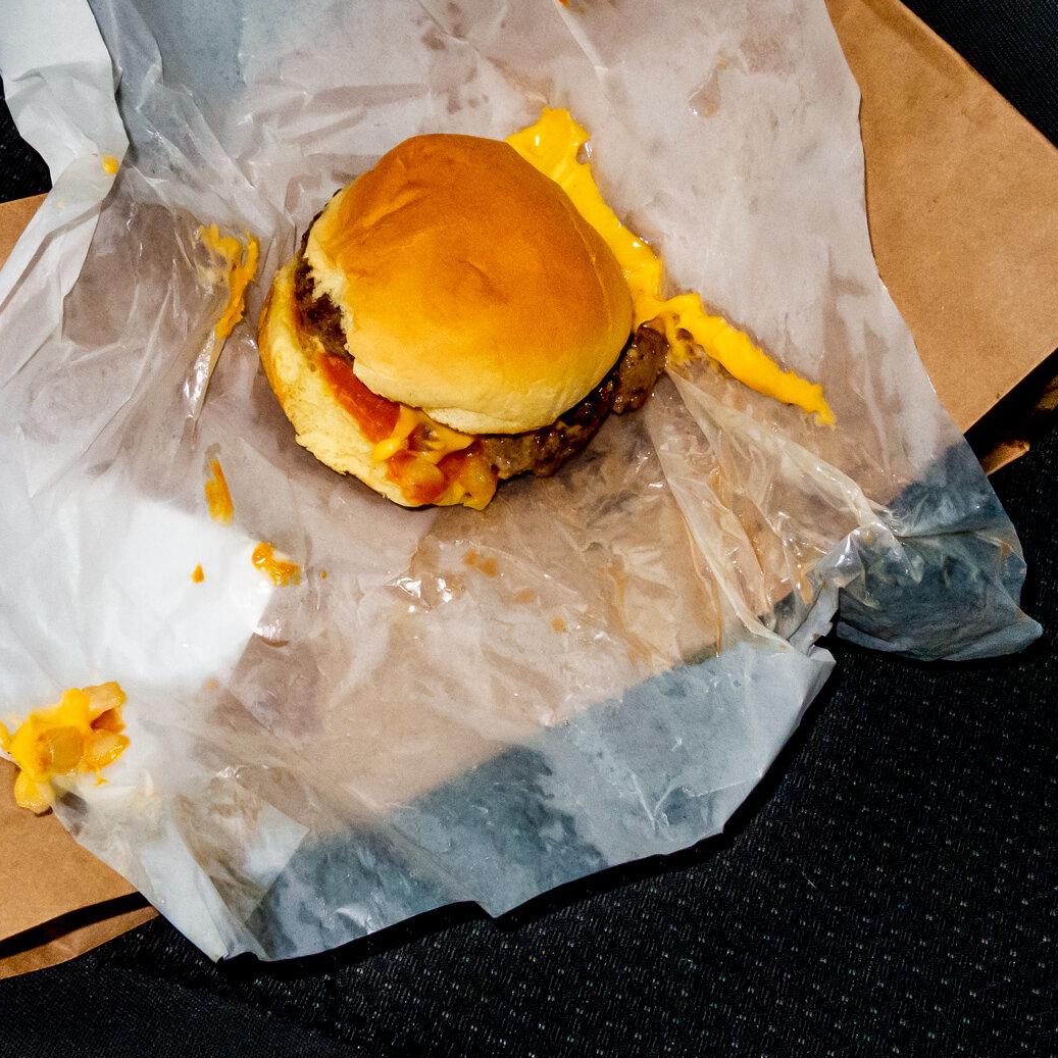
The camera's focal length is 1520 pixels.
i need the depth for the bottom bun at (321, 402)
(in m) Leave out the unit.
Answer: 0.331
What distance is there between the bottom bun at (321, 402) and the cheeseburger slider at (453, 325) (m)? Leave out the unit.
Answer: 0.037
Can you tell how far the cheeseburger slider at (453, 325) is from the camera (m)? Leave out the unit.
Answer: 0.312
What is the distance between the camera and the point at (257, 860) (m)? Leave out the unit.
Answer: 0.313
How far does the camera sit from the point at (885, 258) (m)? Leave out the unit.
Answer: 0.331
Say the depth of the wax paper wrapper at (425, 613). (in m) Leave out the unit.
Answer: 0.339
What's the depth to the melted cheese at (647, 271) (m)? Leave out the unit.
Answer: 0.347
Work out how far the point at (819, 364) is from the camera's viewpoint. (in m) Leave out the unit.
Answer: 0.330
